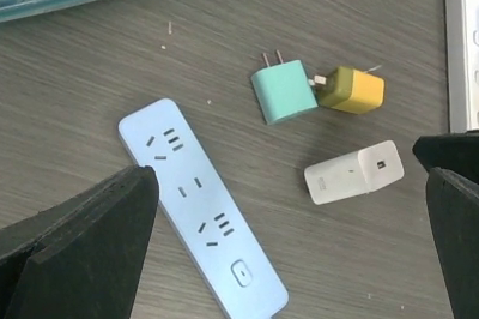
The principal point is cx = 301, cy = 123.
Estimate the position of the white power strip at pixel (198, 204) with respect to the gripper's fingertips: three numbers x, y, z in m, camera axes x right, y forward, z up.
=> (-0.069, 0.178, -0.038)
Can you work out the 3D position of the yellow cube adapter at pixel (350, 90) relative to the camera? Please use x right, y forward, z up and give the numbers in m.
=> (0.039, 0.379, 0.027)
